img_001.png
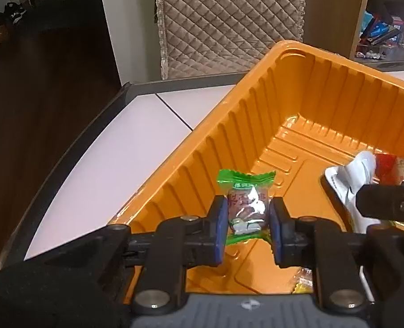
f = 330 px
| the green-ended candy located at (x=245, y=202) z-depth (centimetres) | 15.1 |
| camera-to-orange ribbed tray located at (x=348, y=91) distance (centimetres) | 27.0 |
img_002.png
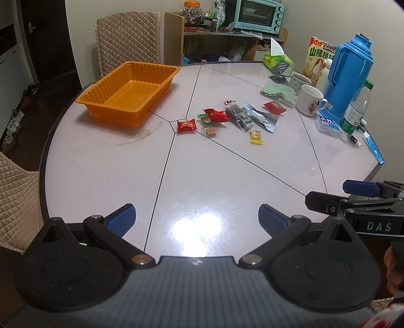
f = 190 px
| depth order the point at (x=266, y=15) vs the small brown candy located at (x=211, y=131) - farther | point at (x=266, y=15) |
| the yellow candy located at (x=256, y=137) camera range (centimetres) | 44.4 |
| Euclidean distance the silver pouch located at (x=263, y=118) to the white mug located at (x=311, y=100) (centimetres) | 20.3 |
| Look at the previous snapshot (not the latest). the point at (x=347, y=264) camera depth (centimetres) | 7.3 |
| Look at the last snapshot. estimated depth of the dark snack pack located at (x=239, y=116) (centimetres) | 46.7 |
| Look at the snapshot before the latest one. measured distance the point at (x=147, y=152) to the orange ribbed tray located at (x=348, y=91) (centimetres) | 19.0 |
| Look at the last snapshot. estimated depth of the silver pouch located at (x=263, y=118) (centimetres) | 48.5 |
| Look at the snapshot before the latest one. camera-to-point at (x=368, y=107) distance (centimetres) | 26.6 |
